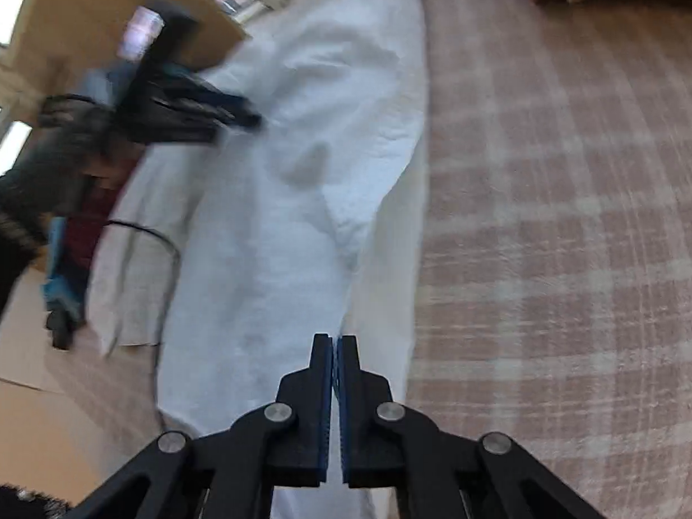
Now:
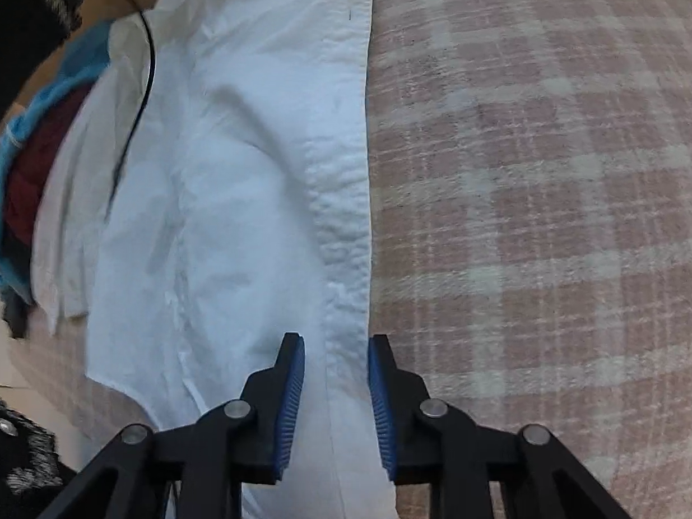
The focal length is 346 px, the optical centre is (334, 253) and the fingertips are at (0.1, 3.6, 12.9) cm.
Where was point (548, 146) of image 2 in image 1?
[571, 262]
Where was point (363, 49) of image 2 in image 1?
[411, 149]
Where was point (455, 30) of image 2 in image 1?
[506, 143]
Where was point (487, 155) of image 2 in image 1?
[522, 267]
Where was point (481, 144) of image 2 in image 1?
[518, 257]
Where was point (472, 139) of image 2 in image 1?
[512, 252]
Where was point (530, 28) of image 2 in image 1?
[567, 147]
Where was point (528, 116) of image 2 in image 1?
[559, 234]
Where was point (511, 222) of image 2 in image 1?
[534, 325]
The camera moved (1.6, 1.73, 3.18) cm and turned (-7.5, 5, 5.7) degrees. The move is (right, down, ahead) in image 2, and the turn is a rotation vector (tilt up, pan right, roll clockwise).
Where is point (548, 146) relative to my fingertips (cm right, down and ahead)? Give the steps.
Same point in image 1: (571, 262)
Lens distortion: too large to triangulate
Depth ≈ 11.1 cm
Right of the camera ≈ 8.3 cm
Down from the camera ≈ -4.1 cm
Offset = (right, down, depth) − fingertips = (8.3, -4.1, 11.1) − (0.1, 3.6, 12.9) = (8.2, -7.7, -1.8) cm
Between the fingers? no
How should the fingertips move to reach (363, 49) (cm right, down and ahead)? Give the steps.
Same point in image 1: (411, 149)
Lens distortion: too large to triangulate
Depth ≈ 15.6 cm
Right of the camera ≈ 1.5 cm
Down from the camera ≈ -10.5 cm
Offset = (right, down, depth) − fingertips = (1.5, -10.5, 15.6) − (0.1, 3.6, 12.9) = (1.4, -14.1, 2.7) cm
Between the fingers? no
